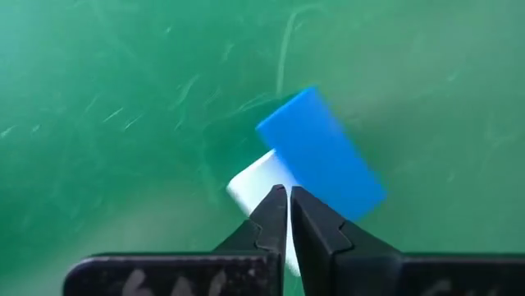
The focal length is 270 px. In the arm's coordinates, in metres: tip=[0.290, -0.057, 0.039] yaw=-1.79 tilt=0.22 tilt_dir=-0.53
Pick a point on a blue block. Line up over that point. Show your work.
Blue block: at (301, 131)
Where the gripper would land: (278, 174)
Offset right in the picture ≈ 0.006 m
Offset up in the picture ≈ 0.026 m
Picture right, in the arm's axes = (cos(yaw), sin(yaw)) = (cos(-1.79), sin(-1.79)) = (-0.217, -0.976)
Picture up, in the arm's axes = (-sin(yaw), cos(yaw)) = (0.976, -0.217)
Move = offset right · picture right + offset up · picture up = 0.006 · (-0.217, -0.976) + 0.026 · (0.976, -0.217) = (0.024, -0.011) m
New position = tip + move = (0.290, -0.057) + (0.024, -0.011) = (0.314, -0.068) m
Distance to move = √(0.024² + (-0.011)²) = 0.026 m
Already lined up (within 0.02 m)? 0.026 ≥ 0.02, so no
